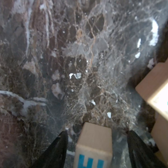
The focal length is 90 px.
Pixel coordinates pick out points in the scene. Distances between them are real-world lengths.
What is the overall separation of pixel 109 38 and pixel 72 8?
0.040 m

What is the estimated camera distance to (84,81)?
9.5 centimetres

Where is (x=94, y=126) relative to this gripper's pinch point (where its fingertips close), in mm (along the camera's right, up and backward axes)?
(-2, 7, -2)

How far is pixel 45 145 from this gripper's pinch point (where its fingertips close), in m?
0.070

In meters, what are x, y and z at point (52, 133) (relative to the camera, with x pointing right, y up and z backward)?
(-0.037, -0.055, -0.119)

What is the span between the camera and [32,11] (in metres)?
0.093

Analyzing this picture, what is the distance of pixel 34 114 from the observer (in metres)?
0.119

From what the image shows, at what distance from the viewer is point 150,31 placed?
0.229 ft

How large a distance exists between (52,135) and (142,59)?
0.409 feet

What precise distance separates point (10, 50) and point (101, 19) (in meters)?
0.097

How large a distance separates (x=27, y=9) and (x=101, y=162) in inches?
5.54

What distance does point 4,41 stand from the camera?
0.108 metres

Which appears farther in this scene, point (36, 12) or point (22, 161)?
point (22, 161)

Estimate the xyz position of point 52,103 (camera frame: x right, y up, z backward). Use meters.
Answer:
(-0.033, -0.020, -0.110)

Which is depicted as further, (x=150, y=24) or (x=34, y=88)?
(x=34, y=88)

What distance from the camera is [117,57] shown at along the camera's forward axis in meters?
0.081

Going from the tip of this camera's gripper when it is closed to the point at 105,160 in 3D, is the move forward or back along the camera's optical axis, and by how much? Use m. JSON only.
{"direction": "back", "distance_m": 0.022}

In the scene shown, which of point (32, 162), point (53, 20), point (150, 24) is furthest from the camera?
point (32, 162)

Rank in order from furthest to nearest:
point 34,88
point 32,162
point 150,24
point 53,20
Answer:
point 32,162 → point 34,88 → point 53,20 → point 150,24

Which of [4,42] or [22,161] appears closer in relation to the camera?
[4,42]

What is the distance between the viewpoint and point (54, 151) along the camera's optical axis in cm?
7.4

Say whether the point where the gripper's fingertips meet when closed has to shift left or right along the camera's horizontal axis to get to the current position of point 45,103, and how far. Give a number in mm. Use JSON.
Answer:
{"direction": "left", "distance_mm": 55}

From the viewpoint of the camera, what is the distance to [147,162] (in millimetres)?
56

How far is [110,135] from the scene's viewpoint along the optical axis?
0.089 metres

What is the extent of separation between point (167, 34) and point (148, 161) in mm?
88

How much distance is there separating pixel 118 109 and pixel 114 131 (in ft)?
0.080

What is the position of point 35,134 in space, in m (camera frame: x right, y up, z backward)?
(-0.058, -0.057, -0.126)
